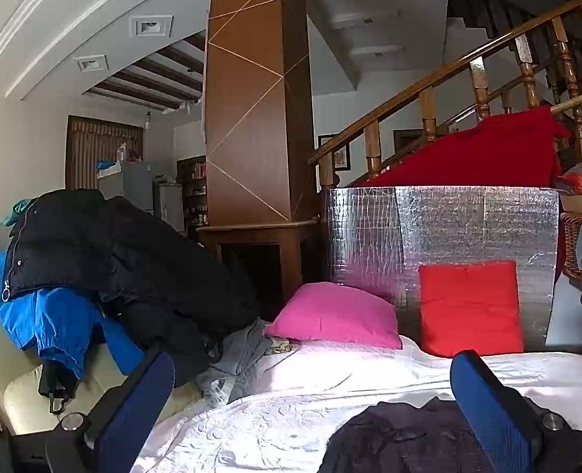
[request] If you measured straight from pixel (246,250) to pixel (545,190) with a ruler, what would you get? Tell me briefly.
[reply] About 1.21 m.
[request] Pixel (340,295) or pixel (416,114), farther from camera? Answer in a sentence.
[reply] Pixel (416,114) is deeper.
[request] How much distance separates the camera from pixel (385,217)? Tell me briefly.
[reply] Approximately 1.28 m.
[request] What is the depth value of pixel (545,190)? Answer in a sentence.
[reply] Its depth is about 0.97 m.
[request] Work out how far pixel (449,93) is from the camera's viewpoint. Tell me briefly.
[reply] Somewhere near 3.81 m.
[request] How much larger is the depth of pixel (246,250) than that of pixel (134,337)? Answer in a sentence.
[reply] I'd say 0.59 m.
